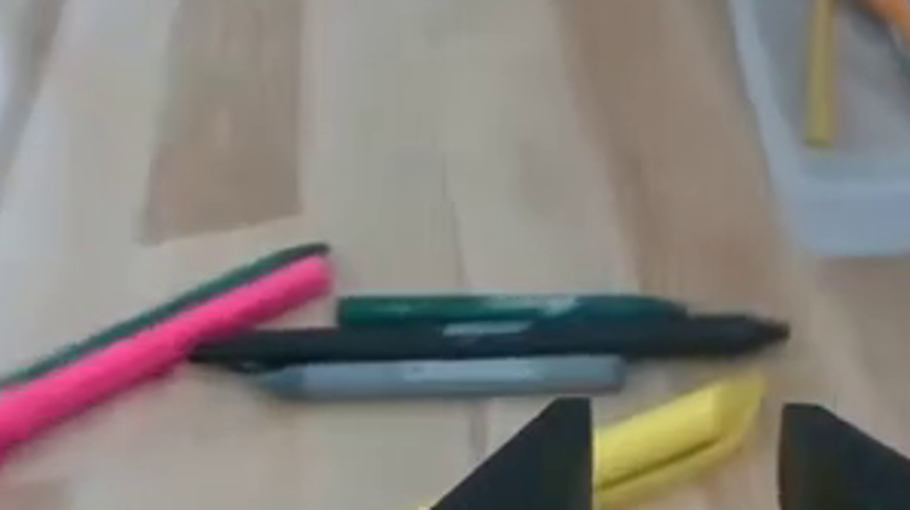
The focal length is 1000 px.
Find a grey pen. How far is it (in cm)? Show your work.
Position in the image: (566, 374)
Opposite edges: (264, 385), (624, 373)
Apparent span = √((624 - 264)² + (385 - 373)²) = 360 px
Physical span ≈ 8.6 cm
Distance from the camera = focal length · physical span / apparent span = 1000 · 8.6 / 360 = 23.9 cm
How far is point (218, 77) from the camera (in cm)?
33.1
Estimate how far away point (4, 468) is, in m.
0.230
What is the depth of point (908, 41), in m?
0.300
